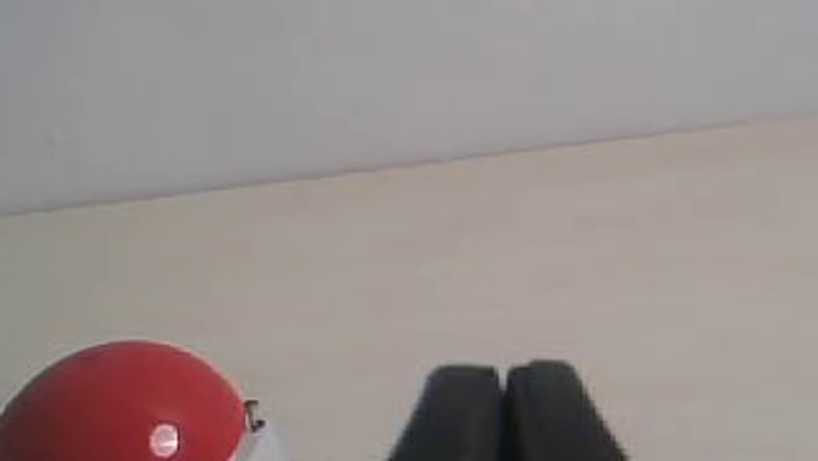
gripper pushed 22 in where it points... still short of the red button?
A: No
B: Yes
A
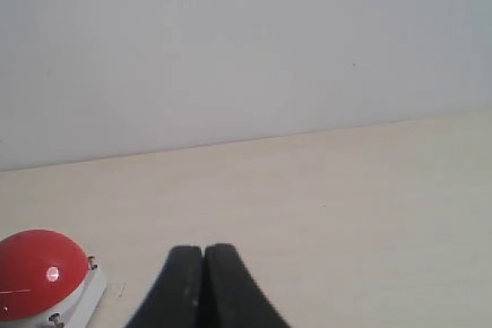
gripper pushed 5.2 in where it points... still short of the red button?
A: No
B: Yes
B
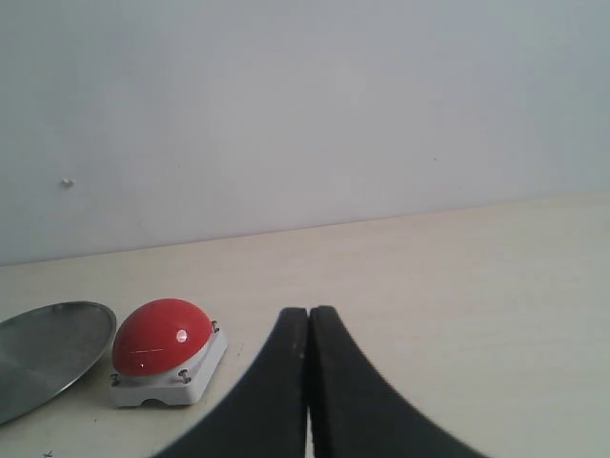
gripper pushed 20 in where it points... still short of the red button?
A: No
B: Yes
A
